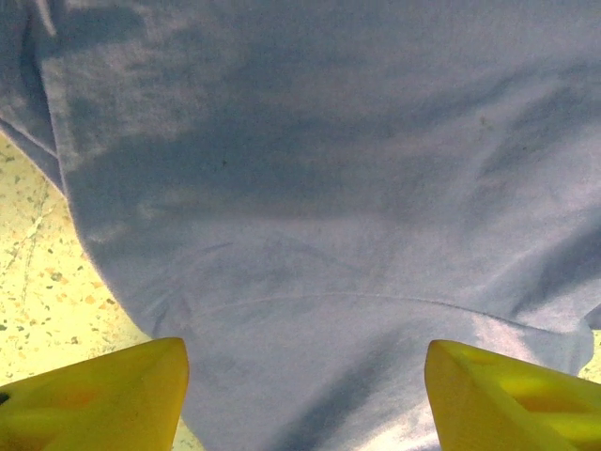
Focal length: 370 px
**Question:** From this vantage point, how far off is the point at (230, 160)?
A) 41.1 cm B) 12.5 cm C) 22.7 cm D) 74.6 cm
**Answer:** B

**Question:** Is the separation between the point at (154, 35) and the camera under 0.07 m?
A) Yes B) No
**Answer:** B

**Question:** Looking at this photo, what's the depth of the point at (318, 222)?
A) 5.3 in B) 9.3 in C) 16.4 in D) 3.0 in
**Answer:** A

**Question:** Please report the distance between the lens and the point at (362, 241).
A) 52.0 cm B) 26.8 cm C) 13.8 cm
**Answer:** C

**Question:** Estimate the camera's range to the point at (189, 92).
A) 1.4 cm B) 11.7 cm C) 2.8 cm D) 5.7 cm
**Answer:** B

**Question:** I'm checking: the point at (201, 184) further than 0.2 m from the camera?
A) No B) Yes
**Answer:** A

